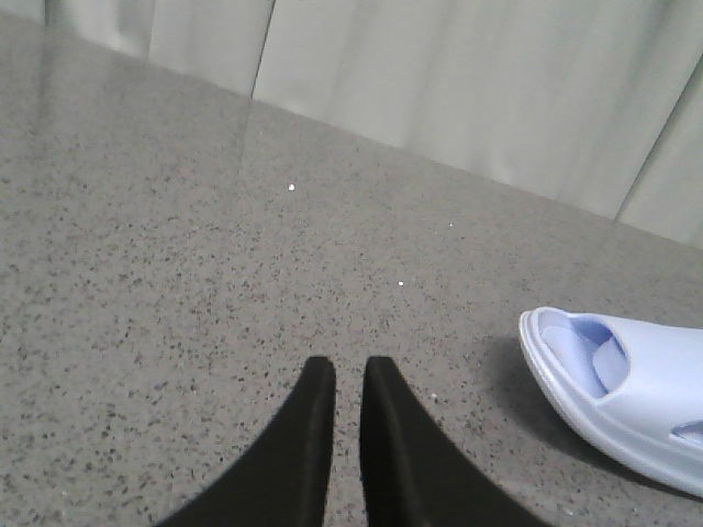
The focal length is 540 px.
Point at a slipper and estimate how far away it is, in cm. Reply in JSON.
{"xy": [621, 378], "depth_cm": 27.0}
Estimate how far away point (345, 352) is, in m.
0.287
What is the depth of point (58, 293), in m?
0.262
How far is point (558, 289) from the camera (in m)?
0.429
